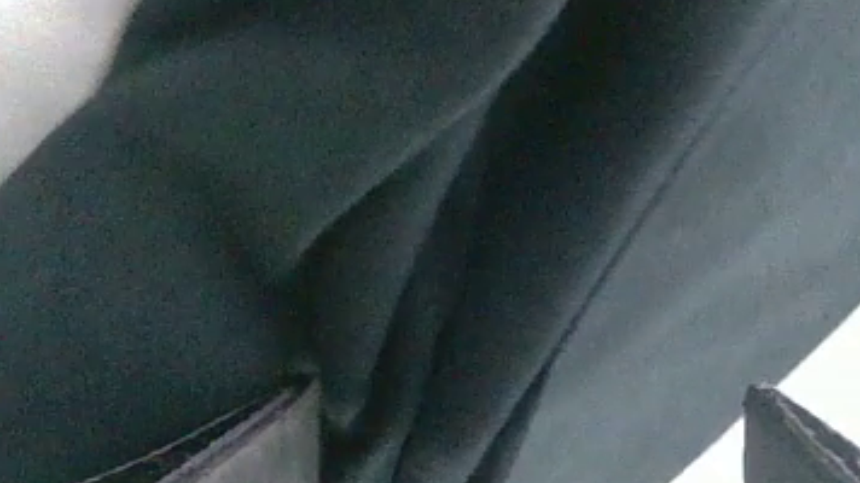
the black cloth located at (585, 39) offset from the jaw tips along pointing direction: 3 centimetres
